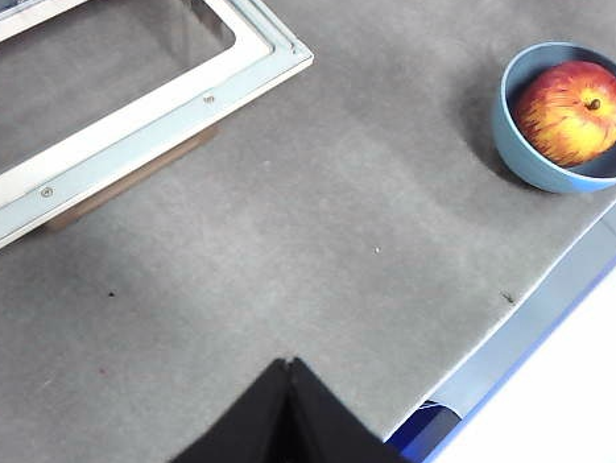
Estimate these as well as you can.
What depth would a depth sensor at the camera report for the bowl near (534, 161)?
Roughly 16.9 inches.
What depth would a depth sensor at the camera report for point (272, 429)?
Roughly 3.8 inches.
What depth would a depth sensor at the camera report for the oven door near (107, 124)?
Roughly 15.0 inches.
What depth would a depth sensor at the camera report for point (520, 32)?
Roughly 21.1 inches.
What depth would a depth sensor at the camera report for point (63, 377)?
Roughly 13.9 inches.
